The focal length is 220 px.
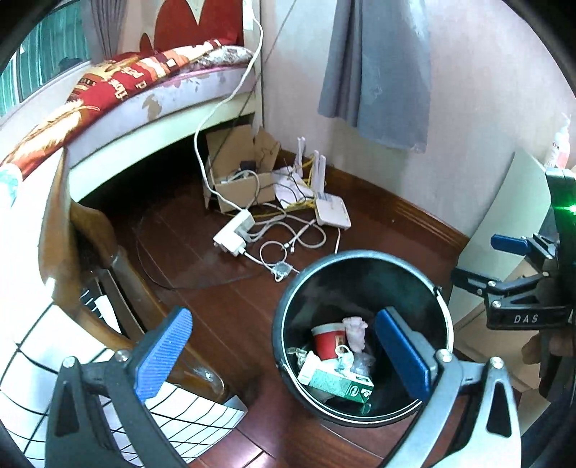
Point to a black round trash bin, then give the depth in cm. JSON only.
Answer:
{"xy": [288, 306], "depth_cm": 26.2}

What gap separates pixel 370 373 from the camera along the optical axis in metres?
0.369

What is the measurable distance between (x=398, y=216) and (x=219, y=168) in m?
0.730

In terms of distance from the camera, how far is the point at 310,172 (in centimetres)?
76.9

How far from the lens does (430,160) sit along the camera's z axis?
52.9 cm

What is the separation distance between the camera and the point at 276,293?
21.41 inches

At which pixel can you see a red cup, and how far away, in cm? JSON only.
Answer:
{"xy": [326, 340], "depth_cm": 40.4}

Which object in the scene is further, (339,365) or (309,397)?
(339,365)

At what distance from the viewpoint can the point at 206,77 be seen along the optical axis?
1.755 feet

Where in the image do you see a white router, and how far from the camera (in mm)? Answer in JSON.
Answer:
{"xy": [333, 214], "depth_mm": 679}

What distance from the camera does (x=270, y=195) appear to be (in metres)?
0.758

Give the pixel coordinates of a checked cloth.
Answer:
(43, 360)

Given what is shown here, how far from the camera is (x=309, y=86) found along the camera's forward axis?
25.03 inches

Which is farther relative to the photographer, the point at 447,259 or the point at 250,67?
the point at 447,259

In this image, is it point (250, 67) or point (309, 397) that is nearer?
point (309, 397)

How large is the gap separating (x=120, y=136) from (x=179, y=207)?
380mm

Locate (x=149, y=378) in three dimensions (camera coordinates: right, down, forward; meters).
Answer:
(-0.051, 0.052, 0.063)

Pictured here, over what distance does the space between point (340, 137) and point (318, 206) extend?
0.282 metres

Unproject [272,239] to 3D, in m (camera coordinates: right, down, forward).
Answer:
(-0.025, -0.017, 0.658)

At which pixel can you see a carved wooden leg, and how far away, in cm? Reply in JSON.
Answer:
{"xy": [99, 229], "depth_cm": 43.3}

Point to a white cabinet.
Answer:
(504, 216)

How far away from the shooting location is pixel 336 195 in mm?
797

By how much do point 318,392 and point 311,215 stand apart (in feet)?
1.763
